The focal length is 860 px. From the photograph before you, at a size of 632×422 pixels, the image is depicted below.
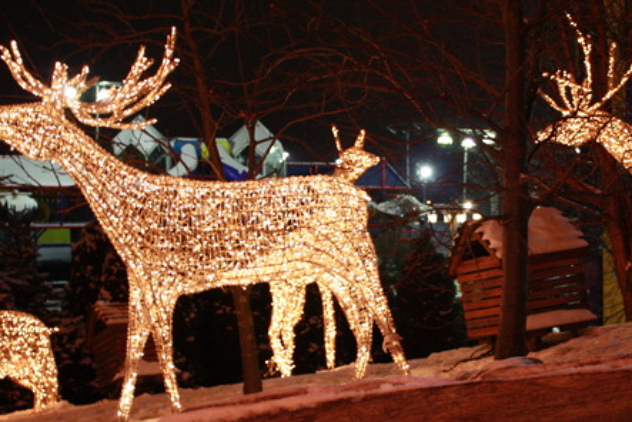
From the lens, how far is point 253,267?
7933mm

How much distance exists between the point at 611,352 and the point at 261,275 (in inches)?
130

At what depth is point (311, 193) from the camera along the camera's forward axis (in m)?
8.15

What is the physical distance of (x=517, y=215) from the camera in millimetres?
7956

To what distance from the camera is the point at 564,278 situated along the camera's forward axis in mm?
9442

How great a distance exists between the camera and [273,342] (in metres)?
9.98

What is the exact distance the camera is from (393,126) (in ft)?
40.5

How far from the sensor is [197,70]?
938 cm

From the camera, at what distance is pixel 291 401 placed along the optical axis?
3.76m

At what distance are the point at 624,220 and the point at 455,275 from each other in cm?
242

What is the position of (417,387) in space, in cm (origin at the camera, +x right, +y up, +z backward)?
(43, -75, -363)

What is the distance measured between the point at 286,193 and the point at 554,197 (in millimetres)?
2549

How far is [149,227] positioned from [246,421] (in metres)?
4.18

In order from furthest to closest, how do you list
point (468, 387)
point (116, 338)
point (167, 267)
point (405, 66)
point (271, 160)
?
point (271, 160) > point (116, 338) > point (405, 66) > point (167, 267) > point (468, 387)

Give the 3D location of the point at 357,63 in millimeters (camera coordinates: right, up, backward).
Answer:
(403, 1422, -8397)

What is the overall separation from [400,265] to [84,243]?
698 cm

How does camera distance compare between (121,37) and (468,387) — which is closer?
(468,387)

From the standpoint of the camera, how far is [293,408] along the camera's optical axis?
3.71 metres

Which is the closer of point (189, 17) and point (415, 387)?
point (415, 387)

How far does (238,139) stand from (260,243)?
22.6 metres

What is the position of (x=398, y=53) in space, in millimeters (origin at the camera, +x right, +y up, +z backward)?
(816, 1548, -8525)

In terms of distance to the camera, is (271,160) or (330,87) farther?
(271,160)

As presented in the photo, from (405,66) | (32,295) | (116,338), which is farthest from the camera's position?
(32,295)
